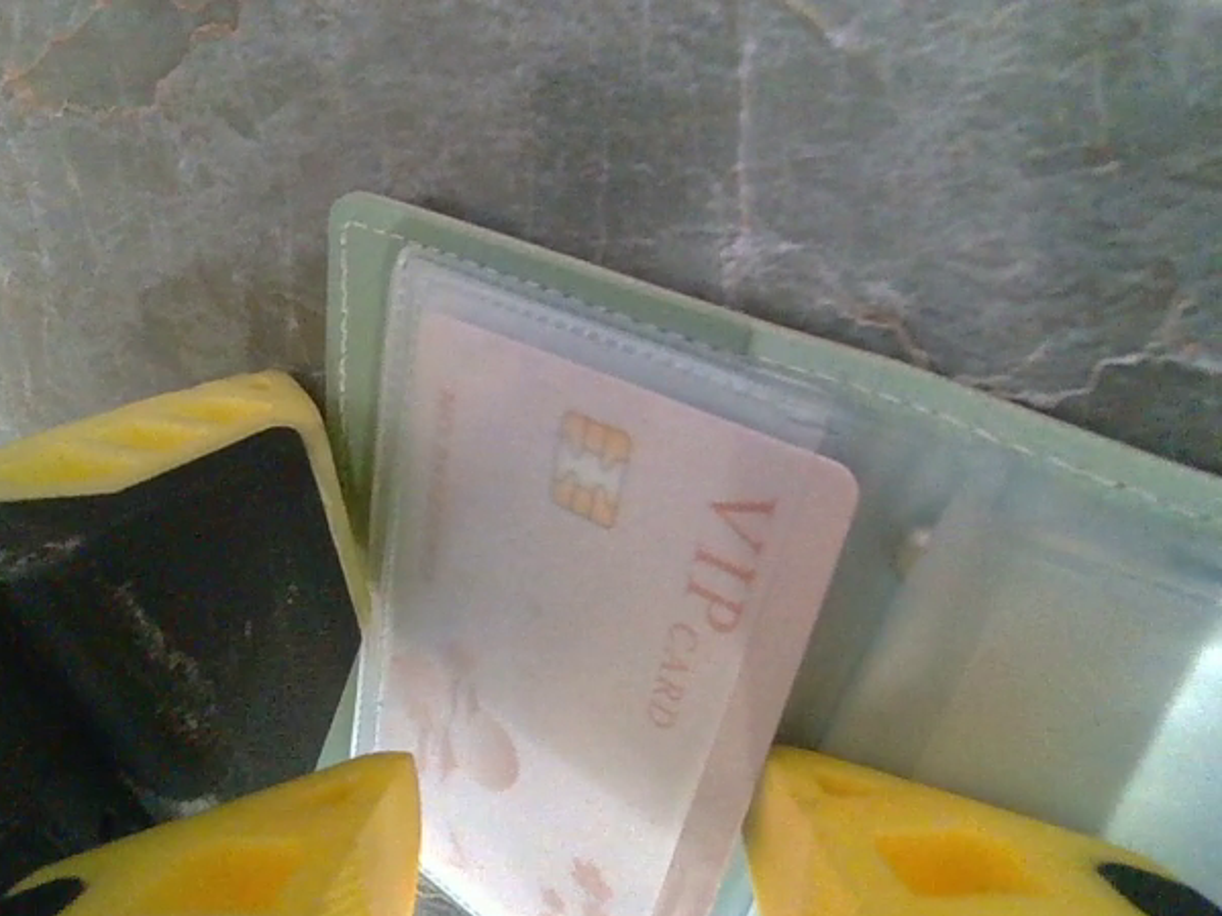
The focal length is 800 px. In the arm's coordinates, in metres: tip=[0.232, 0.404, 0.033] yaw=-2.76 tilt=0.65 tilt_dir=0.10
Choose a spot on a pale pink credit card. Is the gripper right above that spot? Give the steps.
Pale pink credit card: pixel (613, 555)
Spot straight below the gripper: (614, 753)
Error right in the picture ≈ -0.001 m
Error up in the picture ≈ 0.026 m
Picture right, in the arm's axes = (cos(yaw), sin(yaw)) = (cos(-2.76), sin(-2.76)) = (-0.928, -0.372)
Picture up, in the arm's axes = (-sin(yaw), cos(yaw)) = (0.372, -0.928)
Move = error right × picture right + error up × picture up = -0.001 × (-0.928, -0.372) + 0.026 × (0.372, -0.928) = (0.011, -0.024) m
New position = tip + move = (0.232, 0.404) + (0.011, -0.024) = (0.243, 0.380) m
Distance to move = √(0.011² + (-0.024)²) = 0.026 m
Lined up (within 0.02 m)? 0.026 ≥ 0.02, so no
